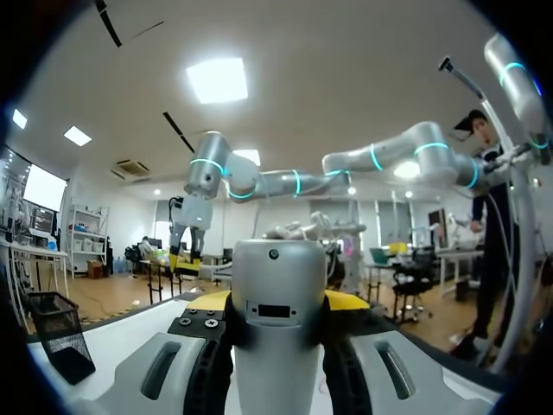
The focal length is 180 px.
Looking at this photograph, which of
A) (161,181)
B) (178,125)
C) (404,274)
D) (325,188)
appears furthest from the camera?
(161,181)

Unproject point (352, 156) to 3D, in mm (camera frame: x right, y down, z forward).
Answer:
(256, -205, 592)

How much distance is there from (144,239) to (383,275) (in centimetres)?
604.9

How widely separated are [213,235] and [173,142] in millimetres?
2817

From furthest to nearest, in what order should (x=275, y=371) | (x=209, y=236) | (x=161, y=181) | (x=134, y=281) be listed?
(x=209, y=236) > (x=161, y=181) > (x=134, y=281) > (x=275, y=371)

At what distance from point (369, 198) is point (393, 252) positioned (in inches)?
72.35

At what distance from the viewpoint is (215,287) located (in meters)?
3.955

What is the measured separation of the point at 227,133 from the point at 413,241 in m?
5.090

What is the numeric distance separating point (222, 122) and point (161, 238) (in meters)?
4.063

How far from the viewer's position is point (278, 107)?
2.083 metres

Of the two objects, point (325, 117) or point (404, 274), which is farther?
point (325, 117)

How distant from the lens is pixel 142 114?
1.723m

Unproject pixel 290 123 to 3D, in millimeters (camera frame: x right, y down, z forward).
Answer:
(143, -1300, 2396)

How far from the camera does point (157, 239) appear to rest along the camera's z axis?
4.417m

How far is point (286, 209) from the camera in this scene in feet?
16.553

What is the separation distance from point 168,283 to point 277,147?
3.535 m

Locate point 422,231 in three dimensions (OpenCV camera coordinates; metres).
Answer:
(3.880, 0.475, 3.923)

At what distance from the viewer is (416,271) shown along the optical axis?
64.50 inches

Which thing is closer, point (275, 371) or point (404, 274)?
point (275, 371)

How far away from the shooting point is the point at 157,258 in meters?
1.732

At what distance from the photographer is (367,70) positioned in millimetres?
1343

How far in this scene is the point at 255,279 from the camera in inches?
3.07

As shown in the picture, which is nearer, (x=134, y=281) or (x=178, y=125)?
(x=178, y=125)
